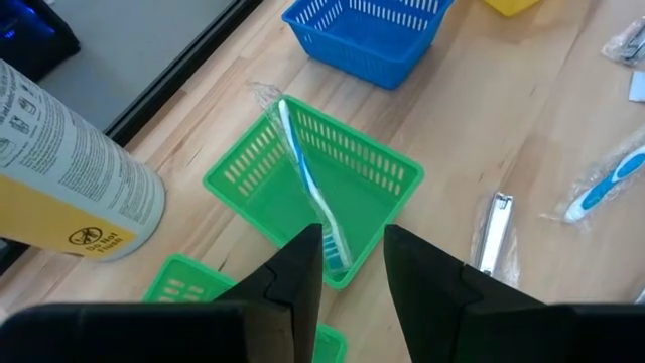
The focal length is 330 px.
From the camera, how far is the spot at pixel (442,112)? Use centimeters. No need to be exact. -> 34
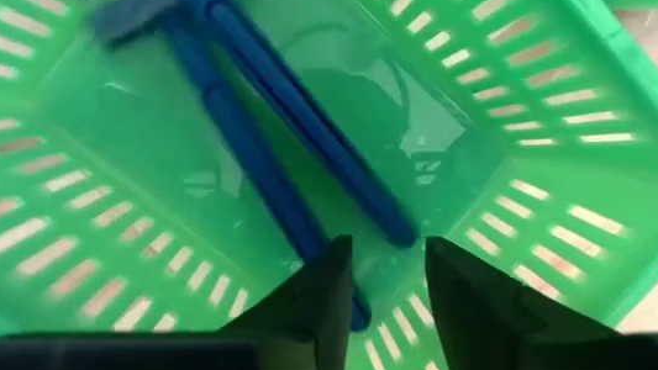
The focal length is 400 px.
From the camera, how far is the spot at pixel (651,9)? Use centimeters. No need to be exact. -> 13
